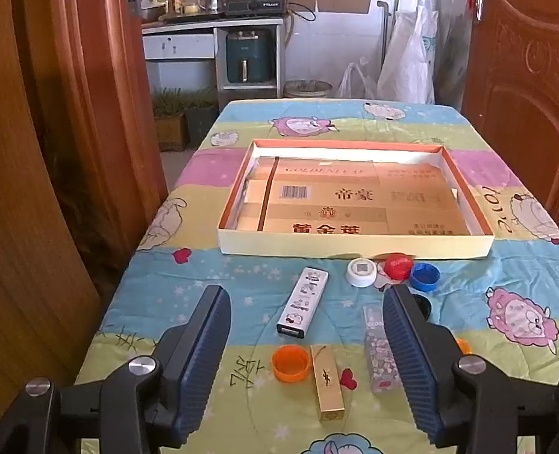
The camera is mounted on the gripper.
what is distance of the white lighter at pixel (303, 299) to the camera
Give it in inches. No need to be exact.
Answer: 13 inches
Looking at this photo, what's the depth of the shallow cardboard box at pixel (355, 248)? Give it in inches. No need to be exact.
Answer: 15 inches
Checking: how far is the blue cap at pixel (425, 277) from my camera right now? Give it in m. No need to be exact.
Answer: 0.35 metres
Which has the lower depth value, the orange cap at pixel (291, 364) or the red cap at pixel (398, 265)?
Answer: The orange cap
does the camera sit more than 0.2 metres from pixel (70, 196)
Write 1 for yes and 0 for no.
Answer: 1
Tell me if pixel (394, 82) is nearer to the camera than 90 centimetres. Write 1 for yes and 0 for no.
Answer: 0
